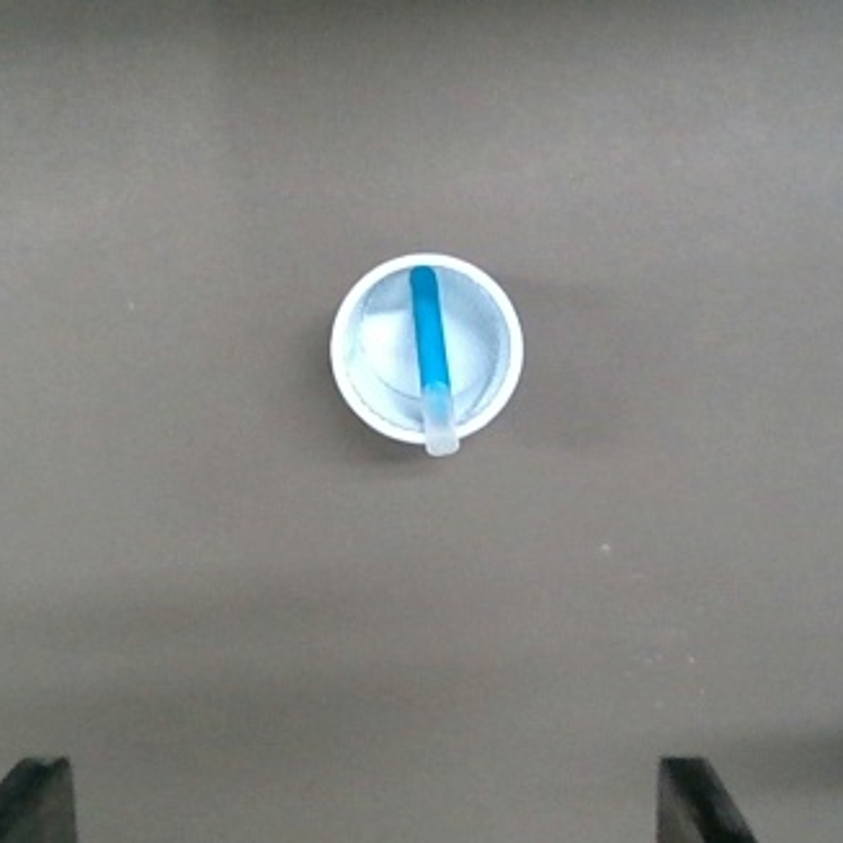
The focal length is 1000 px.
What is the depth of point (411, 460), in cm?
58.6
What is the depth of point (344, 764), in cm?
61.9
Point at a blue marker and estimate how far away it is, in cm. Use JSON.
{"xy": [424, 284], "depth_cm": 51.2}
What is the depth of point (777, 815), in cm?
60.9
